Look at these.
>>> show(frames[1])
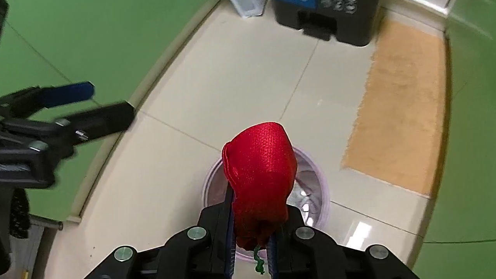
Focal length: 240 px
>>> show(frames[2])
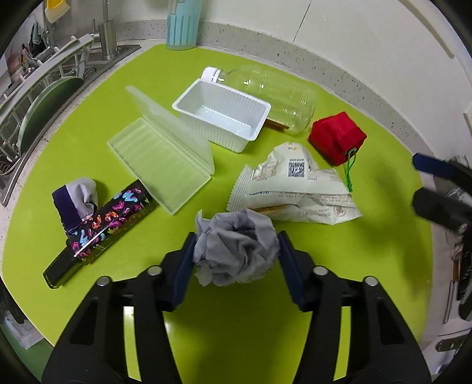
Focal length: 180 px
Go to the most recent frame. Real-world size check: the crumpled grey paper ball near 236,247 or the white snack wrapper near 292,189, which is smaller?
crumpled grey paper ball
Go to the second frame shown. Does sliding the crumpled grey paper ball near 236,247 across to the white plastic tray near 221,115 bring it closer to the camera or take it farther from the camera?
farther
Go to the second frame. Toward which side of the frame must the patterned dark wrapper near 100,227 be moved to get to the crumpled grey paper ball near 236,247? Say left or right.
right
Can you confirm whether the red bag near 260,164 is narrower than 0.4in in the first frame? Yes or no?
No.
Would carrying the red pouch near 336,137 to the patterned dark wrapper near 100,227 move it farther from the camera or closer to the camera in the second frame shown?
closer
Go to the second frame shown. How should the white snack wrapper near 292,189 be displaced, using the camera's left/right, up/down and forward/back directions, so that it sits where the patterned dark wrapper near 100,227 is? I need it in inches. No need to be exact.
left by 5, then down by 1, then back by 1
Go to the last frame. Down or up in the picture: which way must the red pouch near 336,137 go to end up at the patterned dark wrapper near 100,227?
down
